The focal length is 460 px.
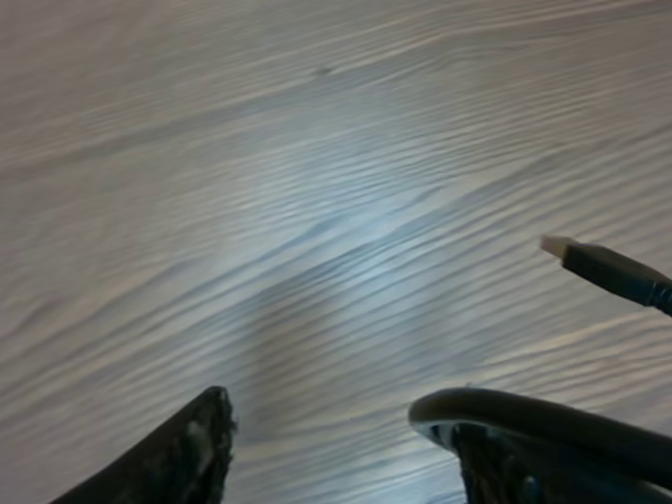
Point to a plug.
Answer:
(598, 263)

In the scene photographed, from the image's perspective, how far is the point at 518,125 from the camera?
12.25 inches

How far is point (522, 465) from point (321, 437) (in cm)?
24.3

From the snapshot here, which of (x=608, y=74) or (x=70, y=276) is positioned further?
(x=608, y=74)

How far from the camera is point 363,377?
0.291 metres

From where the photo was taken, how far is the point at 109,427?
284 millimetres

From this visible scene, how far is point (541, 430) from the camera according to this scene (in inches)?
2.80

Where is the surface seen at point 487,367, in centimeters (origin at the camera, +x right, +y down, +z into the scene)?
(9.9, 7.5, 29.3)

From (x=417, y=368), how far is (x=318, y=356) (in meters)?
0.065

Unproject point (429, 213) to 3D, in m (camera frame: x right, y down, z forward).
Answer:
(0.062, -0.026, 0.303)

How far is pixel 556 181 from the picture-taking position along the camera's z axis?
308mm

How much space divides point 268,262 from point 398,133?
0.404ft

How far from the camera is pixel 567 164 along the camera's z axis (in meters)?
0.309

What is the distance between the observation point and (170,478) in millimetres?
64

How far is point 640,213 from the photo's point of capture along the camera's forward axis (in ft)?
1.006

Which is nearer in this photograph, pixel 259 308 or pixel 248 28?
pixel 259 308

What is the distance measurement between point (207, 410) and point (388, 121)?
0.861 feet
